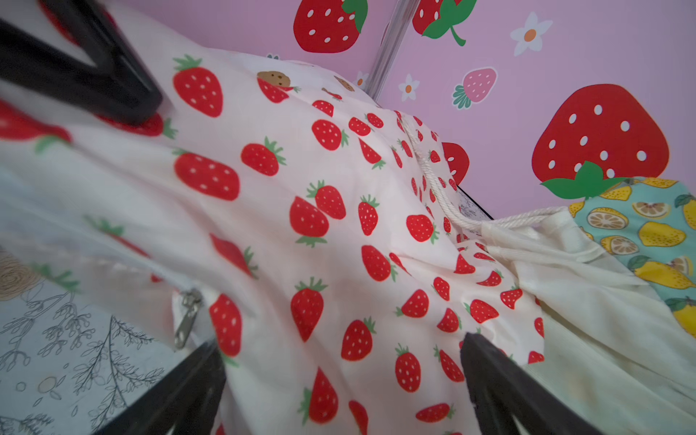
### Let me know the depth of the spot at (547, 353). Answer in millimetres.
It's 181 mm away.

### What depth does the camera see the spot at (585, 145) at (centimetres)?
43.9 cm or so.

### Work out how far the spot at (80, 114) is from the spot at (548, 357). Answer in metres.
0.280 m

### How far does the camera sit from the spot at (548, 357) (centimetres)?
Depth: 18.0 cm.

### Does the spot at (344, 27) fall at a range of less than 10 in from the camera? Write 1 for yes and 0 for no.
0

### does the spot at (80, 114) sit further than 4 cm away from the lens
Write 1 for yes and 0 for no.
1

